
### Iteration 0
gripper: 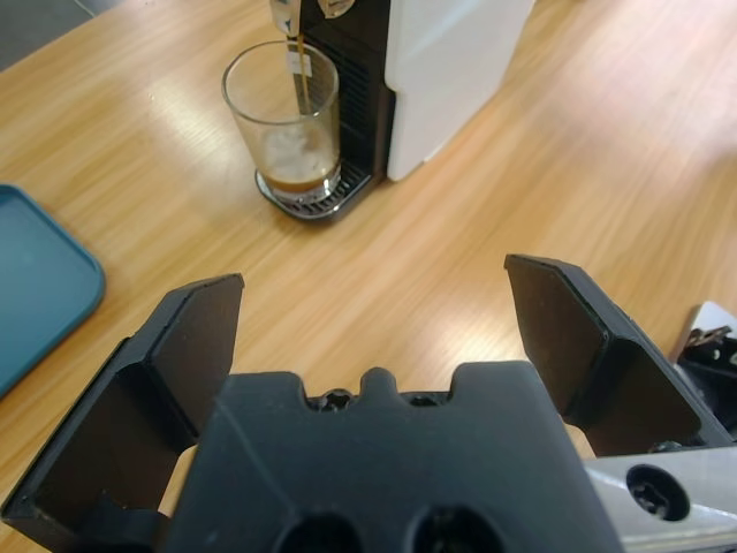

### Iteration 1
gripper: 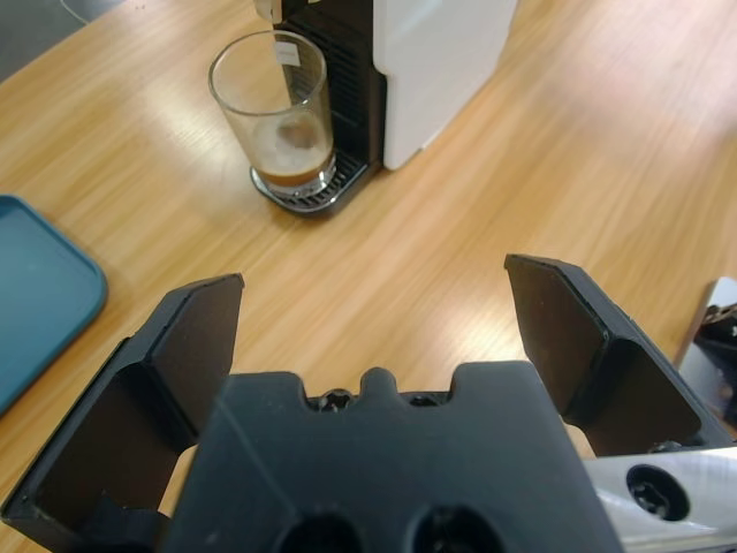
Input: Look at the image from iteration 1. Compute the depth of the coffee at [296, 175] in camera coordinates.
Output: 24.8 cm
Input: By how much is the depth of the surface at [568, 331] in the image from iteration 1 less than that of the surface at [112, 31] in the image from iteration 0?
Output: 27.6 cm
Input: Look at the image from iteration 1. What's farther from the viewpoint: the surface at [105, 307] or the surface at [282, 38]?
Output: the surface at [105, 307]
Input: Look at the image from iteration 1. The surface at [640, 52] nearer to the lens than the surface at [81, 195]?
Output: no
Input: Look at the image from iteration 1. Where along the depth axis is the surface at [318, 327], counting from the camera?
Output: 26.1 cm
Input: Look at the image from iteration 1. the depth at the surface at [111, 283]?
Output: 27.0 cm
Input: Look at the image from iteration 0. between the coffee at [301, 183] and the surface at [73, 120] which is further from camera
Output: the surface at [73, 120]
